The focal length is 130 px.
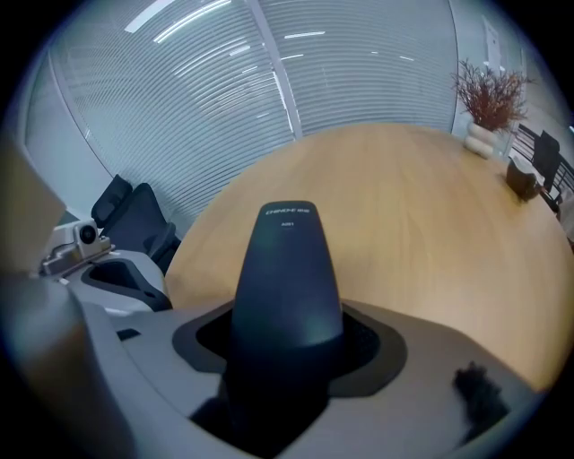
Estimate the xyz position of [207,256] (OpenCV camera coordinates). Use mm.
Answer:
(-116, 40, 178)

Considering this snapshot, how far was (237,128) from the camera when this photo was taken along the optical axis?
470 mm

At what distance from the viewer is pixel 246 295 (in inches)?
2.71

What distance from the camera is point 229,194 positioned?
27.8cm

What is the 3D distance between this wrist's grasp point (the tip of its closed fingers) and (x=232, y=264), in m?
0.08

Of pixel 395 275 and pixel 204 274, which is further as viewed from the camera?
pixel 204 274

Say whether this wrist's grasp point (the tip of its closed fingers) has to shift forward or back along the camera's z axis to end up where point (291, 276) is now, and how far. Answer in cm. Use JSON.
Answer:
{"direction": "back", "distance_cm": 2.9}

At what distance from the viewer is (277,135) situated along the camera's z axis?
515mm

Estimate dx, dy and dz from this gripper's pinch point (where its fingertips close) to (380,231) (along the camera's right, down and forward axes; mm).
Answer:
(105, -51, 20)

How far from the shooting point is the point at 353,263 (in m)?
0.12

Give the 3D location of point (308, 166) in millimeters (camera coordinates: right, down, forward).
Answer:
(43, -128, 258)

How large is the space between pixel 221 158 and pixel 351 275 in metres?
0.67

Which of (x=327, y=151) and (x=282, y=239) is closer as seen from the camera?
(x=282, y=239)

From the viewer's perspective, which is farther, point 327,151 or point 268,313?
point 327,151

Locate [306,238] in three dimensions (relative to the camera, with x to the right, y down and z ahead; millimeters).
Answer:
(13, 7, 97)

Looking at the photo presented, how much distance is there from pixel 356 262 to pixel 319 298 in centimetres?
6.6

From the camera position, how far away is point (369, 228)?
0.13 metres

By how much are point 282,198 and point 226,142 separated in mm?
510

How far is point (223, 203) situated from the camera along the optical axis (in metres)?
0.26

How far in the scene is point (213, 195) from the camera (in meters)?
0.67

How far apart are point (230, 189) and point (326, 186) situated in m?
0.21

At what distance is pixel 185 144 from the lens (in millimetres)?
464

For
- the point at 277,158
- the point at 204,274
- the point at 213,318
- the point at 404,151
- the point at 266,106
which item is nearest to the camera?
the point at 213,318

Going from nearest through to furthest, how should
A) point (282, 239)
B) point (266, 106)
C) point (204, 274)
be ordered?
point (282, 239), point (204, 274), point (266, 106)

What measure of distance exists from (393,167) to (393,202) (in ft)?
0.33

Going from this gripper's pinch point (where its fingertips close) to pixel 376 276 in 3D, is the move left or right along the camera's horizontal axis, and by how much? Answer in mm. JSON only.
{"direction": "right", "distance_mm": 84}

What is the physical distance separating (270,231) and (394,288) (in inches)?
4.43
